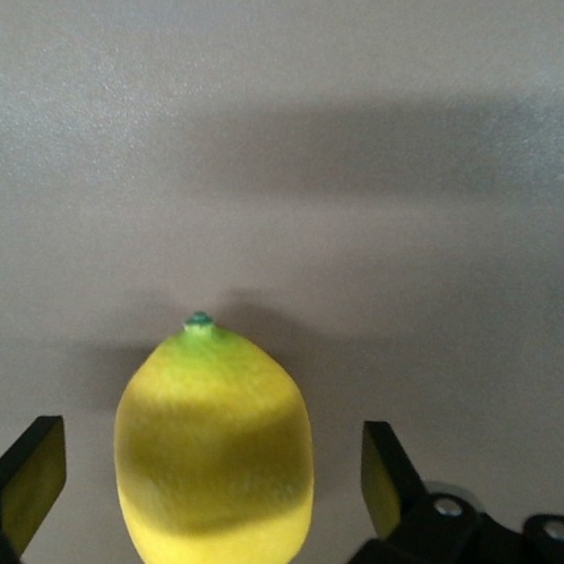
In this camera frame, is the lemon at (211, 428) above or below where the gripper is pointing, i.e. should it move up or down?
up

